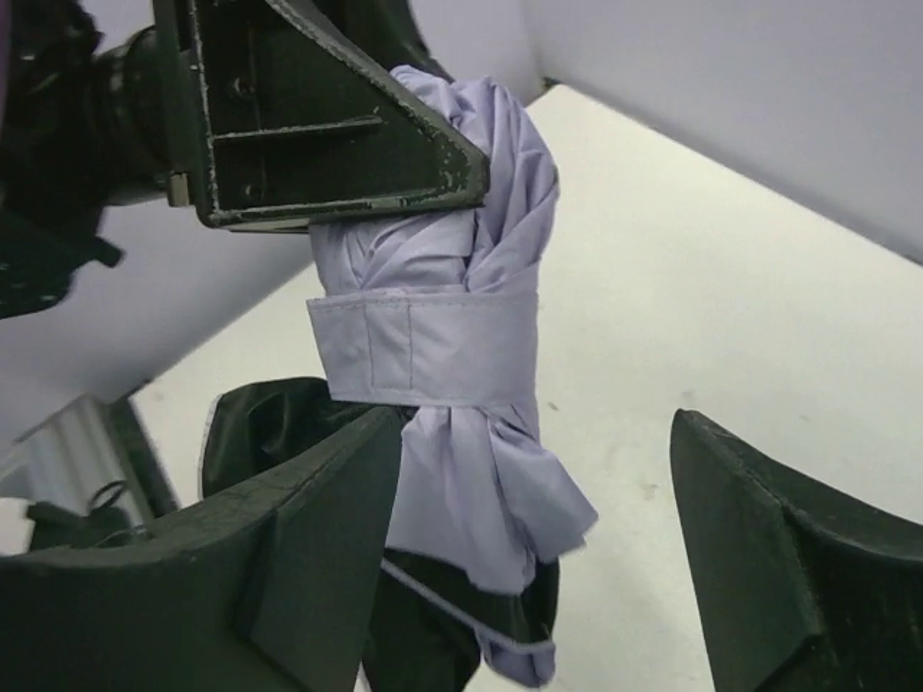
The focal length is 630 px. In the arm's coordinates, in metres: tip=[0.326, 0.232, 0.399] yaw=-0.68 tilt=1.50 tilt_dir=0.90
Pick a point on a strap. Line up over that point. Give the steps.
Strap: pixel (424, 346)
Where the gripper would land: (551, 458)
Gap right in the image ≈ -0.029 m
Gap up in the image ≈ 0.024 m
Image right, in the arm's axes = (cos(yaw), sin(yaw)) = (cos(-0.68), sin(-0.68)) = (0.778, -0.629)
Image up, in the arm's axes = (-sin(yaw), cos(yaw)) = (0.629, 0.778)
Move = gap right * image right + gap up * image up = -0.029 * (0.778, -0.629) + 0.024 * (0.629, 0.778) = (-0.007, 0.037) m
Goal = tip + move = (0.326, 0.232) + (-0.007, 0.037) = (0.319, 0.269) m
Distance to move = sqrt((-0.007)^2 + 0.037^2) = 0.038 m
Lined up to begin with (within 0.02 m)? 0.038 >= 0.02, so no
